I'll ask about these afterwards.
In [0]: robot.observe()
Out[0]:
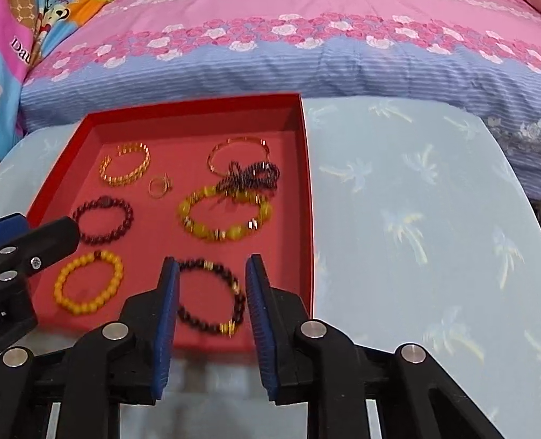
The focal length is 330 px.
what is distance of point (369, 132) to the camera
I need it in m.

0.336 metres

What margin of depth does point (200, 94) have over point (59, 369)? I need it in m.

0.359 metres

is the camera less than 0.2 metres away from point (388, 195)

No

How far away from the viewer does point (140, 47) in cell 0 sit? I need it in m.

0.442 metres

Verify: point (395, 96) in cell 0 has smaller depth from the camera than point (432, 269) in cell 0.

No

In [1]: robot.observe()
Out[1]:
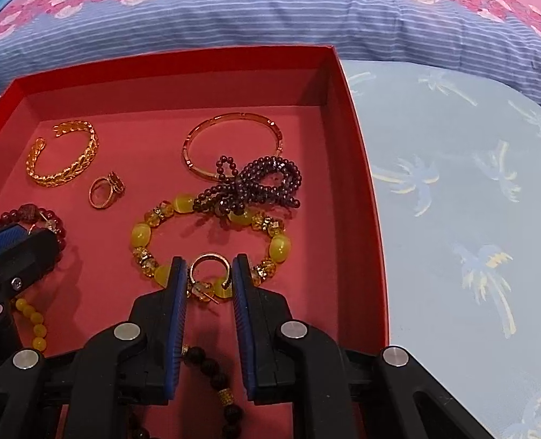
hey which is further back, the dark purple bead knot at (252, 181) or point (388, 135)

Point (388, 135)

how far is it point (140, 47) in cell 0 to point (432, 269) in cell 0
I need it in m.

0.492 metres

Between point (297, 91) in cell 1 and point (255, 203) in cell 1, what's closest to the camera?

Point (255, 203) in cell 1

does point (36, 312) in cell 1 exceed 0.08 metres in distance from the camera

Yes

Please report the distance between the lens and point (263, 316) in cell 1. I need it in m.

0.091 metres

